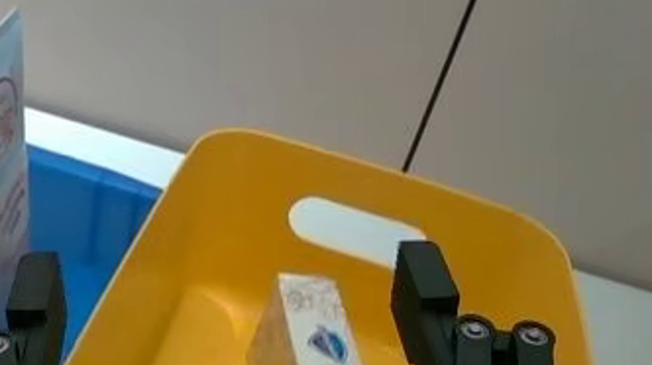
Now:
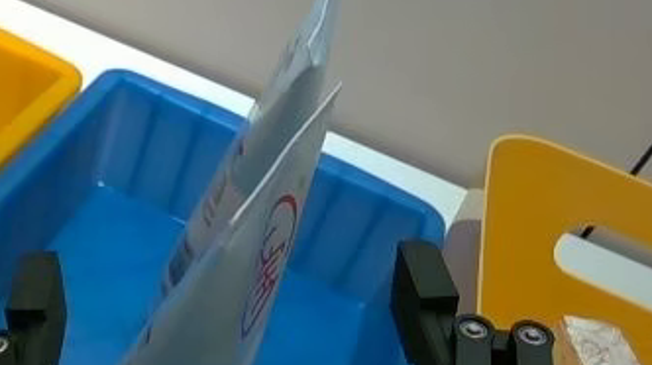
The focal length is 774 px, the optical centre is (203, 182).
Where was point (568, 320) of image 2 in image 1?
[282, 277]
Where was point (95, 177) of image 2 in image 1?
out of view
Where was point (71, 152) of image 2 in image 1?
out of view
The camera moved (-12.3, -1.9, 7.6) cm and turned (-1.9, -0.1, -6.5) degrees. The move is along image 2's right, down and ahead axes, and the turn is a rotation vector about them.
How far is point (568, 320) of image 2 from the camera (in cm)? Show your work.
In image 1: (282, 277)
Lens distortion: small
Corrected for the turn = (282, 277) rotated by (1.9, 0.1, 6.5) degrees = (273, 259)
Disparity in x = 273 - 568 = -295 px
Pixels from centre = 273 - 203 = 70 px
Depth = (focal length * move right - pixels from centre * move ahead) / disparity = (774 * (-12.3) - 70 * 7.6) / (-295) = (-9520.2 - 532) / (-295) = -10052.2 / (-295) = 34.1 cm
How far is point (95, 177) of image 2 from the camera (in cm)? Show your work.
In image 1: out of view, so can't triangulate
Depth ≈ 41.0 cm
